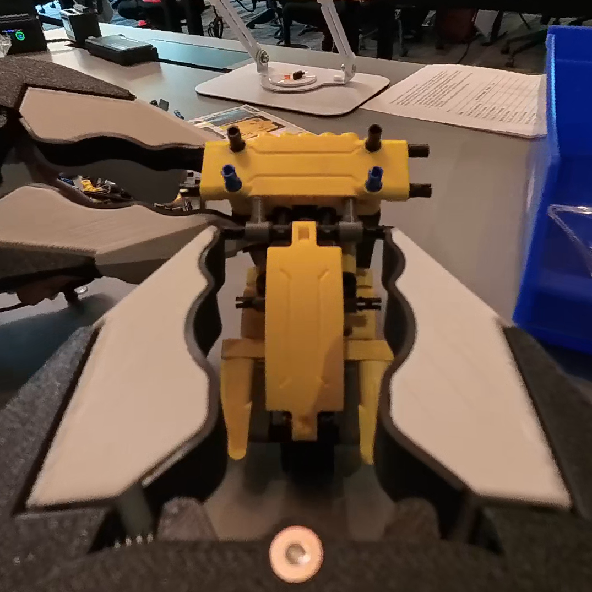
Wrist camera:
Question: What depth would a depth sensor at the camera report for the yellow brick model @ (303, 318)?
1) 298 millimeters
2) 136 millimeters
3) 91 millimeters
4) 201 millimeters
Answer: 2

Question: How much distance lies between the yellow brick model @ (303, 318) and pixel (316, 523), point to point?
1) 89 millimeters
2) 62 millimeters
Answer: 1

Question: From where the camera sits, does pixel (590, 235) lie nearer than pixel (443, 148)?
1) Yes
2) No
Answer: 1

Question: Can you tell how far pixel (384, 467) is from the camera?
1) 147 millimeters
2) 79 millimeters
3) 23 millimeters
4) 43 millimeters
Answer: 2

